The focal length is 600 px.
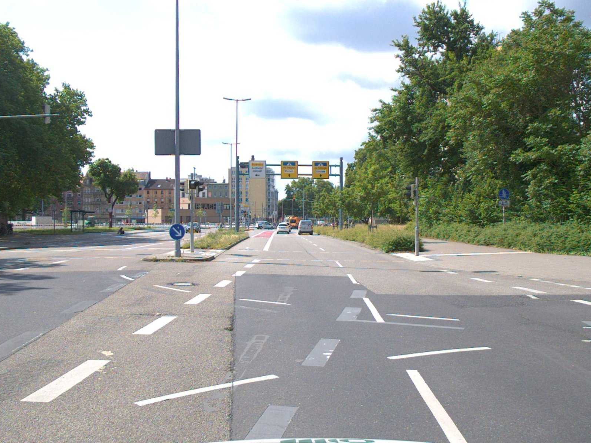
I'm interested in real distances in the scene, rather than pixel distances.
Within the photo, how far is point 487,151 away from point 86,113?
1515 inches

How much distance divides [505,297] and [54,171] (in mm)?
48940

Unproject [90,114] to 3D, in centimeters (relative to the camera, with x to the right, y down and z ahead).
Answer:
(-1930, -964, 5611)

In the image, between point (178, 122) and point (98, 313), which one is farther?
point (178, 122)

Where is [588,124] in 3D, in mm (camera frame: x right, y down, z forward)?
(15610, -4935, 31723)

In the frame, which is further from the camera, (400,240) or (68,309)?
(400,240)

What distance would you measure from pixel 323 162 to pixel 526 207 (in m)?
32.7

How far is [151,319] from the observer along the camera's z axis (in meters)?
9.06

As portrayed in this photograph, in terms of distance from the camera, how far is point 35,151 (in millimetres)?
45099

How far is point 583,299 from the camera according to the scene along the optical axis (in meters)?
11.7

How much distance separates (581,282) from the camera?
1580 cm

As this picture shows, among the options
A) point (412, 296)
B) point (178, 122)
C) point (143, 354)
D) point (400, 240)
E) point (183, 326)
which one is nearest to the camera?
point (143, 354)

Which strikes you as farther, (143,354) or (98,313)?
(98,313)

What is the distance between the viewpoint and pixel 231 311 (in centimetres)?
991

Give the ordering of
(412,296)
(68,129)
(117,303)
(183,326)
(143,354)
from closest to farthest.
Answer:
(143,354)
(183,326)
(117,303)
(412,296)
(68,129)

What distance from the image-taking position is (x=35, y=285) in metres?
14.1

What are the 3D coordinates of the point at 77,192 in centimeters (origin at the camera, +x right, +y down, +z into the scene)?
(-2460, -308, 6738)

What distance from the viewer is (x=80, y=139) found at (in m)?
55.9

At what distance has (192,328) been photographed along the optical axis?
842 cm

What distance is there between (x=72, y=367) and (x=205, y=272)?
10820mm

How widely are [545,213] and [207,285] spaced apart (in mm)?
21477

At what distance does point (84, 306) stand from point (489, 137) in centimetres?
2746

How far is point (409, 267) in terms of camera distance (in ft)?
66.9
